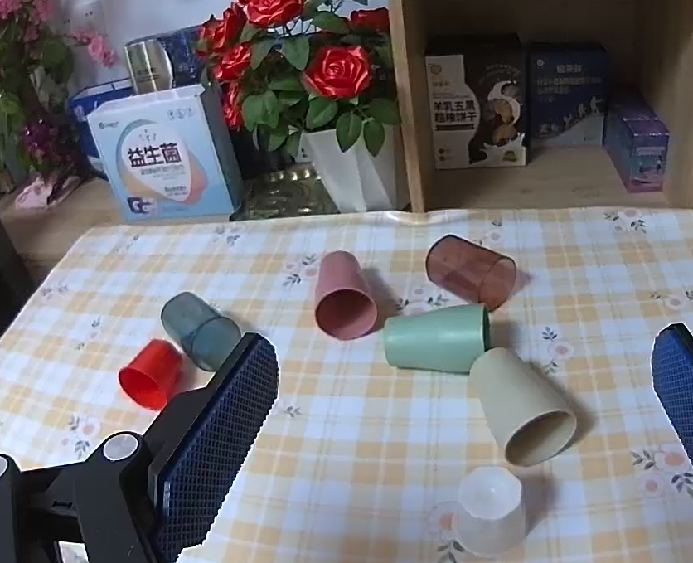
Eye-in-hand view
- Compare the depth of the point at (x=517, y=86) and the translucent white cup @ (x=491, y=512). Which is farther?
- the point at (x=517, y=86)
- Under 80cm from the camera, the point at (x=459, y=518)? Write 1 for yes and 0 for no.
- 1
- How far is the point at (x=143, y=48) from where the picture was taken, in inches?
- 34.8in
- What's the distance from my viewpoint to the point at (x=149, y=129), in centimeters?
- 86.7cm
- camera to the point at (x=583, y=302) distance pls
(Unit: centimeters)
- 57.5cm
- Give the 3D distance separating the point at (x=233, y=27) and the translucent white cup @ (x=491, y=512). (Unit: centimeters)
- 64.4cm
